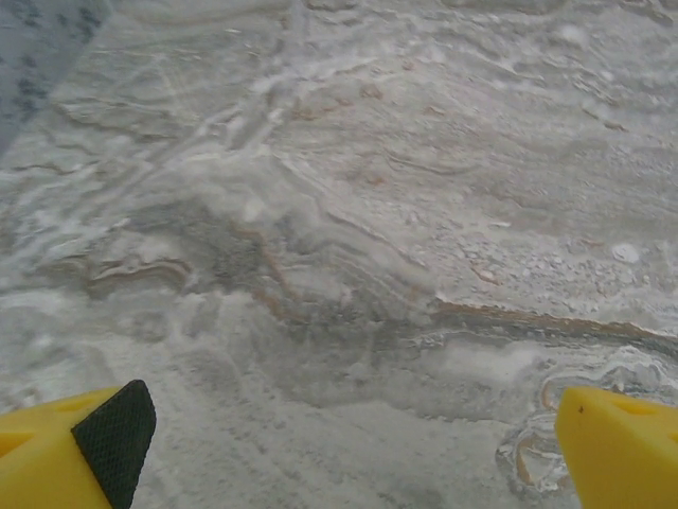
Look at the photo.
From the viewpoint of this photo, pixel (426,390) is 160mm away.
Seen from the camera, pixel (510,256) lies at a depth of 188mm.
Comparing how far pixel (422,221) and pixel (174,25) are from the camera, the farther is pixel (174,25).
